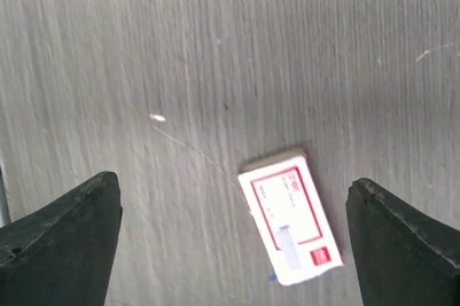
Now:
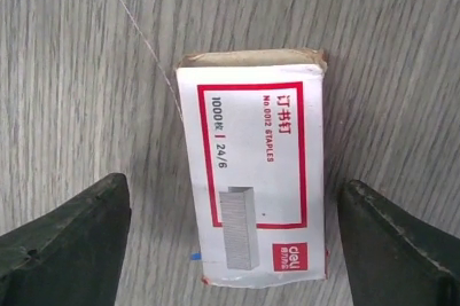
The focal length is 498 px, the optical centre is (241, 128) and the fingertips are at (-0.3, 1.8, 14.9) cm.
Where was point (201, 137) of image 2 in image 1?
[258, 205]
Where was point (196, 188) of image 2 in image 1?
[262, 233]
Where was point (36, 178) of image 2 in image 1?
[174, 257]
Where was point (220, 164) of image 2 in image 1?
[270, 216]
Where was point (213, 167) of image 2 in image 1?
[268, 220]
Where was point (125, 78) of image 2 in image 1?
[211, 189]
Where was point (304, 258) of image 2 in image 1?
[328, 255]
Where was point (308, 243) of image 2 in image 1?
[327, 246]
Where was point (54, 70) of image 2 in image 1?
[174, 195]
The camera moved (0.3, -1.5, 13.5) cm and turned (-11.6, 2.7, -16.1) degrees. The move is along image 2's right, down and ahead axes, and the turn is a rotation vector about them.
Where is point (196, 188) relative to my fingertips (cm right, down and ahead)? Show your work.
Same point in image 1: (262, 233)
Lens distortion: small
With the camera's turn undone = (262, 233) rotated by (11.6, -2.7, 16.1) degrees = (223, 130)
Disparity in y = 130 - 188 = -58 px
Pixels from centre = 130 - 128 = 2 px
Depth = (focal length × move down - pixels from centre × move ahead) / disparity = (498 × (-1.5) - 2 × 13.5) / (-58) = (-747 - 27) / (-58) = -774 / (-58) = 13.3 cm
Right of the camera = (x - centre x) × depth / focal length = (196 - 241) × 13.3 / 498 = -1.2 cm
Down from the camera = (y - centre y) × depth / focal length = (188 - 128) × 13.3 / 498 = 1.6 cm
From the fingertips = (right, down, depth) - fingertips = (-1.2, 1.6, 13.3) - (-0.3, 1.8, 14.9) = (-0.9, -0.2, -1.6) cm
Between the fingers? maybe
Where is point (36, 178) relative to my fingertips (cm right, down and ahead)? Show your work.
Same point in image 1: (174, 257)
Lens distortion: small
With the camera's turn undone = (174, 257) rotated by (11.6, -2.7, 16.1) degrees = (134, 129)
Disparity in x = 134 - 36 = 98 px
Pixels from centre = 134 - 241 = -107 px
Depth = (focal length × move right - pixels from centre × move ahead) / disparity = (498 × 0.3 - (-107) × 13.5) / 98 = (149.4 - (-1444.5)) / 98 = 1593.9 / 98 = 16.3 cm
Right of the camera = (x - centre x) × depth / focal length = (36 - 241) × 16.3 / 498 = -6.7 cm
Down from the camera = (y - centre y) × depth / focal length = (178 - 128) × 16.3 / 498 = 1.6 cm
From the fingertips = (right, down, depth) - fingertips = (-6.7, 1.6, 16.3) - (-0.3, 1.8, 14.9) = (-6.4, -0.2, 1.4) cm
Between the fingers? no
